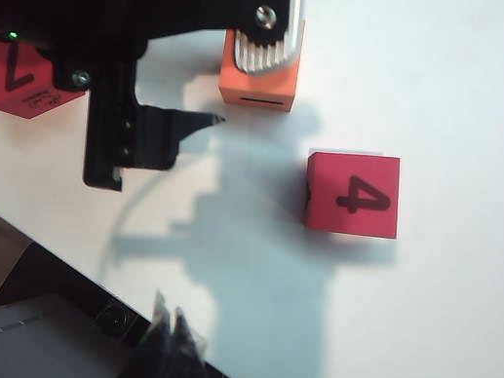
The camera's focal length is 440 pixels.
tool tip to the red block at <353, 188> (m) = 0.202
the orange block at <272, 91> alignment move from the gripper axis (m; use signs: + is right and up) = (0.043, -0.032)
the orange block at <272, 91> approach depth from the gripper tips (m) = 0.201
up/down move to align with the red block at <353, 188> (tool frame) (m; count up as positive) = -0.079
